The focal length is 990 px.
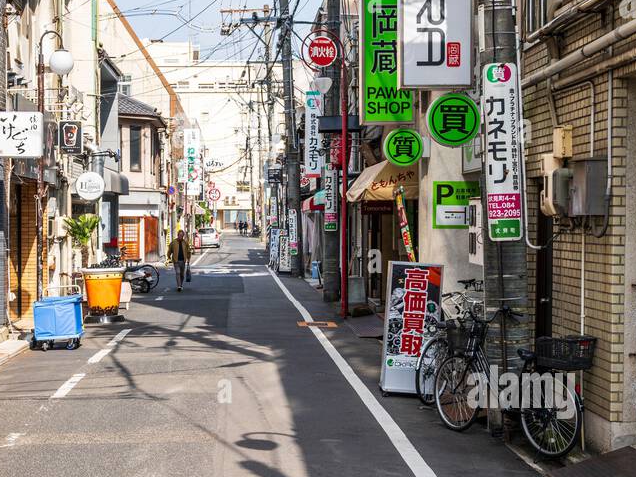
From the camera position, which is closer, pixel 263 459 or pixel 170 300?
pixel 263 459

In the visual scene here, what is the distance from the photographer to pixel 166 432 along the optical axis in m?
11.0

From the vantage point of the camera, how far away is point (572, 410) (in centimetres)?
1034

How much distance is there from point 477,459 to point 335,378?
5.22 m

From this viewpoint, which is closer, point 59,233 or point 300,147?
point 59,233

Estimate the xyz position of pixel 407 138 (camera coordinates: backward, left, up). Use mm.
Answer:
(-18153, -1618, 1833)

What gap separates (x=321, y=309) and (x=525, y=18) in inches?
618

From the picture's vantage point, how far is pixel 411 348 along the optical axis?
45.5ft

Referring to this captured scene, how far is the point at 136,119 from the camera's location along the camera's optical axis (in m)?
52.7

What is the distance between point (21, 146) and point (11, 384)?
19.7 ft

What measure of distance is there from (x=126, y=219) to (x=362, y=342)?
38.7 m

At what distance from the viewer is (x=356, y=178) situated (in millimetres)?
29728

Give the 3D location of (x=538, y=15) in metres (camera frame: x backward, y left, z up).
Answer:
(-12.15, -2.67, 2.72)

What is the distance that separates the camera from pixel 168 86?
211ft

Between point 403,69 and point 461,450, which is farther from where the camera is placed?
point 403,69

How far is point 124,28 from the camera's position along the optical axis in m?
55.1

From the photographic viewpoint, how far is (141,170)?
179 ft

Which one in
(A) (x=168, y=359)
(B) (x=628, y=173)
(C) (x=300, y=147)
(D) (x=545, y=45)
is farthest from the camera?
(C) (x=300, y=147)

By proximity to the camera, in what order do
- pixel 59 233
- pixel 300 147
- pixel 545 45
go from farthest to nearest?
pixel 300 147, pixel 59 233, pixel 545 45

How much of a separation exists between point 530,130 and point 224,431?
5.38 m

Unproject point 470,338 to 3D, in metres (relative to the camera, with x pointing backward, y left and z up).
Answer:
(-11.76, -1.75, -1.15)

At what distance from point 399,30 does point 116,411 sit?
6231 mm

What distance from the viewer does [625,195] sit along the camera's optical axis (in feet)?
31.9
